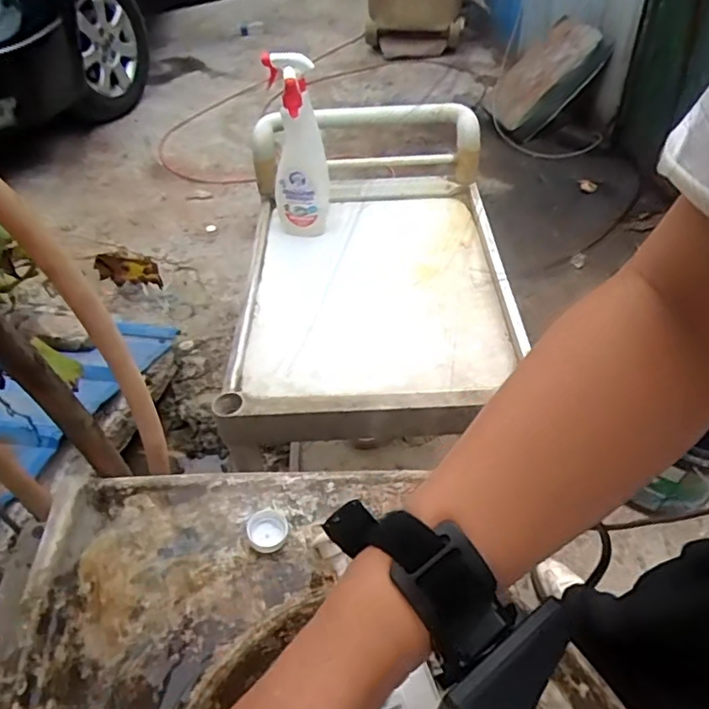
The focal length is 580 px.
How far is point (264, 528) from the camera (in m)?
0.455
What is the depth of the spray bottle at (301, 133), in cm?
102.6
